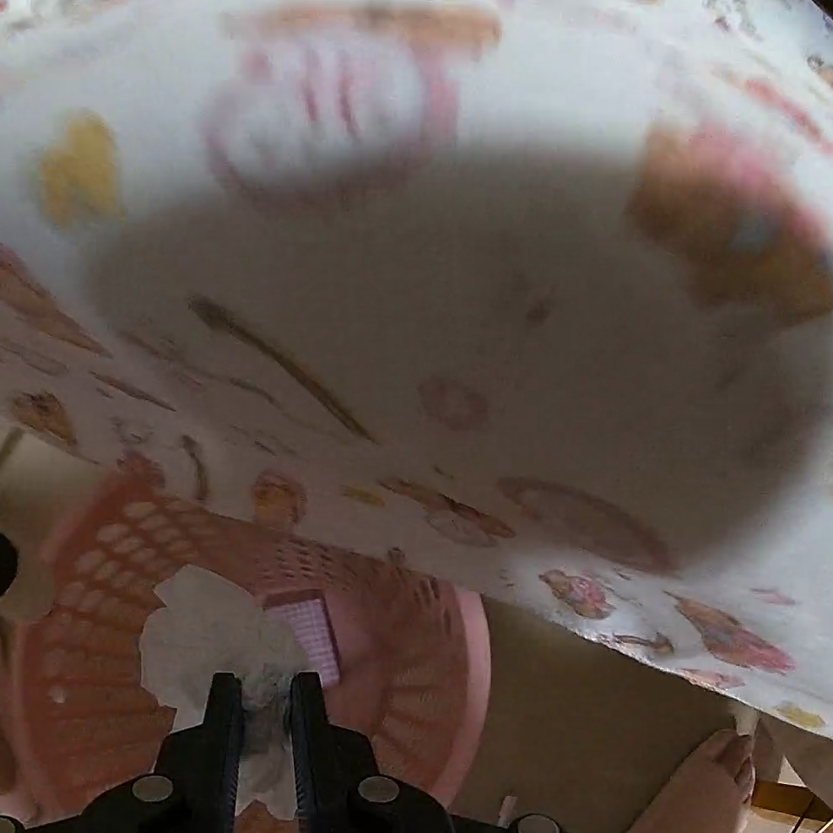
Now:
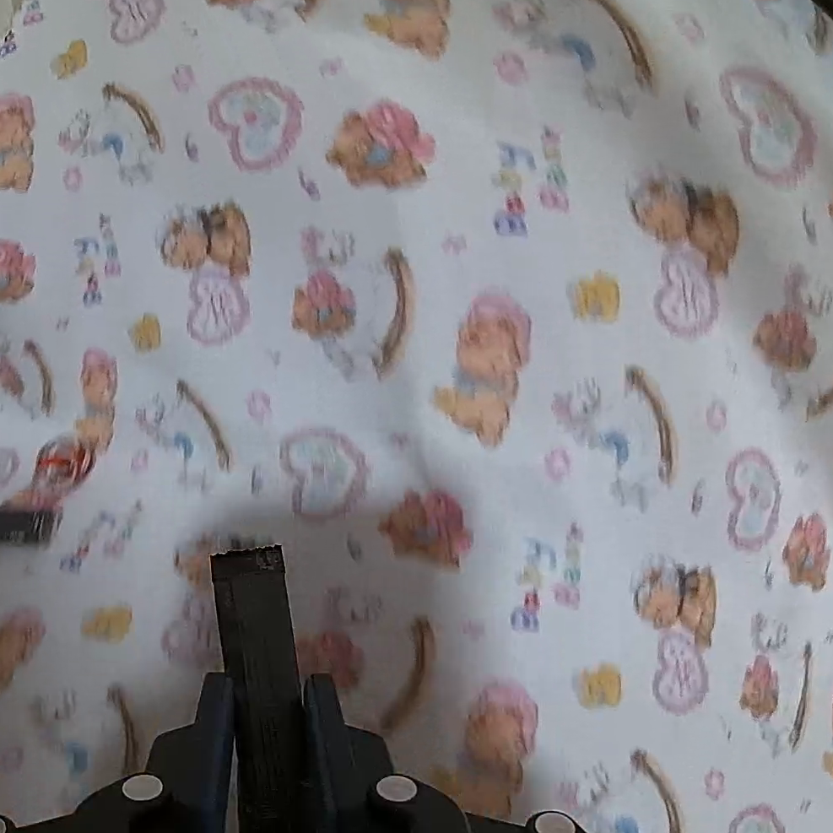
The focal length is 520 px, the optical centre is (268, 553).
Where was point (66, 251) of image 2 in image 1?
out of view
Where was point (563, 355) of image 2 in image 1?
out of view
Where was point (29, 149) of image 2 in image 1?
out of view
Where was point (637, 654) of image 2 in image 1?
out of view
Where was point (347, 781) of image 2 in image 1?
on the gripper
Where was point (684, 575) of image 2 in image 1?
out of view
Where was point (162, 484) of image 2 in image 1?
out of view
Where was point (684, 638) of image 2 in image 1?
out of view
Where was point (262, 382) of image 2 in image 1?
out of view
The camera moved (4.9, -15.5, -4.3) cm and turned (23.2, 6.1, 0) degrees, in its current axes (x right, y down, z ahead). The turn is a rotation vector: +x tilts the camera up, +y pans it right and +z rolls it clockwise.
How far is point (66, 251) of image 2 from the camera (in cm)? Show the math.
Same point in image 1: out of view, so can't triangulate
Depth by eye ≈ 18.0 cm
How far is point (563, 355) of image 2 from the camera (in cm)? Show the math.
Same point in image 1: out of view, so can't triangulate
Depth by eye ≈ 13.4 cm
